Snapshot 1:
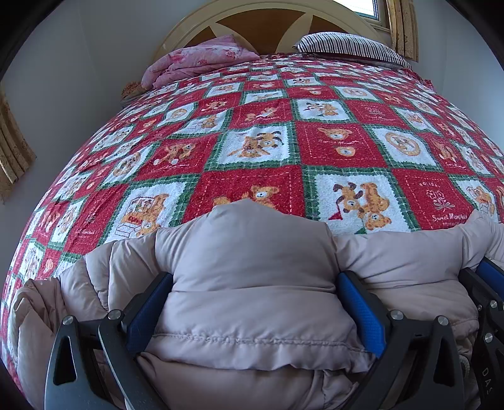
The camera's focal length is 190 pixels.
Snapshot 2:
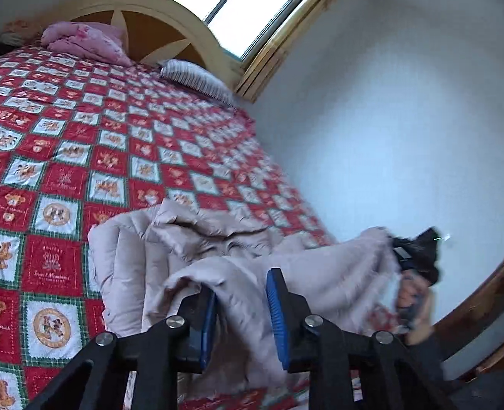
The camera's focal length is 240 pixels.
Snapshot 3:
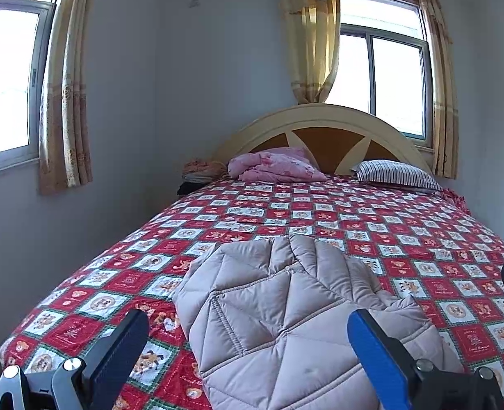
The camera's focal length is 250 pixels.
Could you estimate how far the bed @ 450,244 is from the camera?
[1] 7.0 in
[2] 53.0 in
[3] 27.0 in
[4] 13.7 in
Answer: 3
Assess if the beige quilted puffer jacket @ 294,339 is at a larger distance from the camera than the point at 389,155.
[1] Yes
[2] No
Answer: 2
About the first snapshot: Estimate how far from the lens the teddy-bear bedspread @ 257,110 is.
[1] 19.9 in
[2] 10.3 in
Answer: 2
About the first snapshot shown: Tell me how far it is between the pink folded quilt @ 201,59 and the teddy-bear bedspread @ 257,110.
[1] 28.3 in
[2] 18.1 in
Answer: 1
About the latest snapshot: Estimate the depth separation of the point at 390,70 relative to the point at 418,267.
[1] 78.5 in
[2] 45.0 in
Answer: 2
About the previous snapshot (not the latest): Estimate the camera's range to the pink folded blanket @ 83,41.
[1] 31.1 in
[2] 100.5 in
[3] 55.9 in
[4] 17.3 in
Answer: 1
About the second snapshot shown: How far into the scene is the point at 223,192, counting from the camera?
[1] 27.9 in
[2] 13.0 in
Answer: 1
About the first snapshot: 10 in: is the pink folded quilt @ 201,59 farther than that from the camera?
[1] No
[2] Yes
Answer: 2
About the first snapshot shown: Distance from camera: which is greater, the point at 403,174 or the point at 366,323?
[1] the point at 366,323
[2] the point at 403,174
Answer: 2
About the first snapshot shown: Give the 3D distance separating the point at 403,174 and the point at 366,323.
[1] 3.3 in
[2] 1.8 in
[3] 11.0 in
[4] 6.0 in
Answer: 4
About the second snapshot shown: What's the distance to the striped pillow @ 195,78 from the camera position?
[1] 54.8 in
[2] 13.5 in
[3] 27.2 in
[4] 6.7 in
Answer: 1
